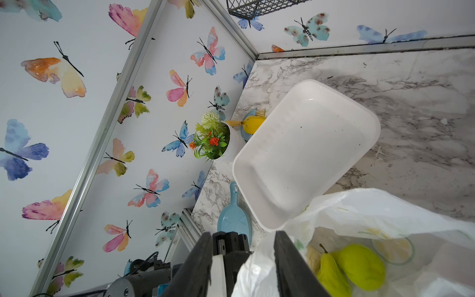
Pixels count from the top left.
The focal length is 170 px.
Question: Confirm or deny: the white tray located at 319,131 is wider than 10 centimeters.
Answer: yes

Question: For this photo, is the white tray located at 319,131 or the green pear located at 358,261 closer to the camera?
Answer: It's the green pear.

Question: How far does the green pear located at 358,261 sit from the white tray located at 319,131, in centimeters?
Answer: 28.5 centimeters

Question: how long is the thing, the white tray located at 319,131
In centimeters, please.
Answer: About 35.0 centimeters, I think.

